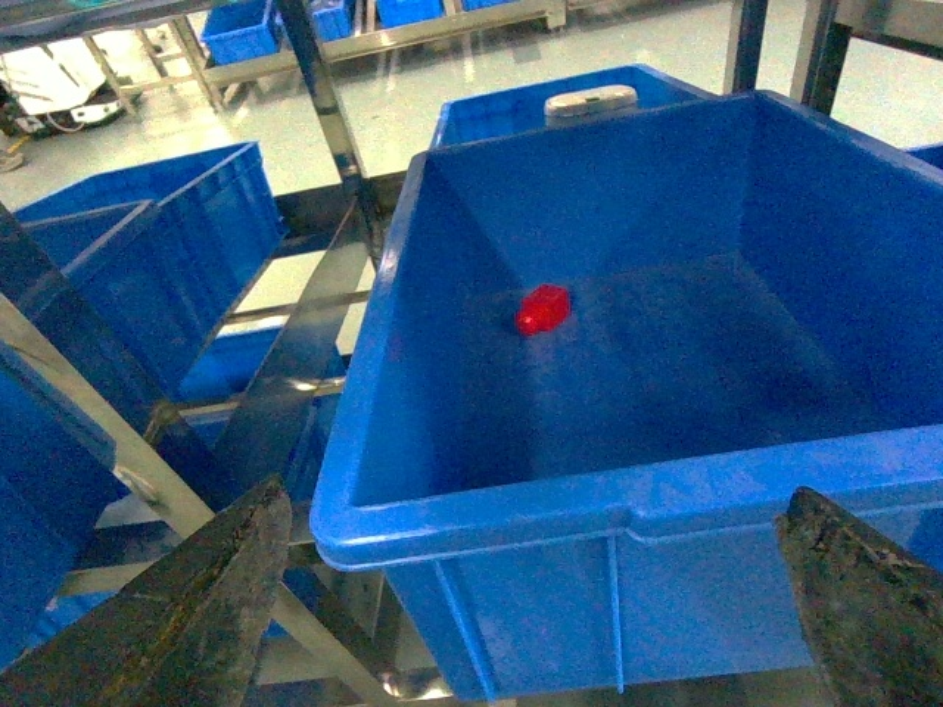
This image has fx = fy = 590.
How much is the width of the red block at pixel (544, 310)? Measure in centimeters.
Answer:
~4.5 centimeters
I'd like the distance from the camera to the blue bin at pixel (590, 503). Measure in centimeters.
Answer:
~19.9 centimeters
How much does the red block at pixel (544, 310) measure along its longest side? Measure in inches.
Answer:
~2.5 inches
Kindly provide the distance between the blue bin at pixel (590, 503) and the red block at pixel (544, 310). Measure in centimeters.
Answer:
~41.7 centimeters
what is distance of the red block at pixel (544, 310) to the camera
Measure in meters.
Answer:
~0.602 meters
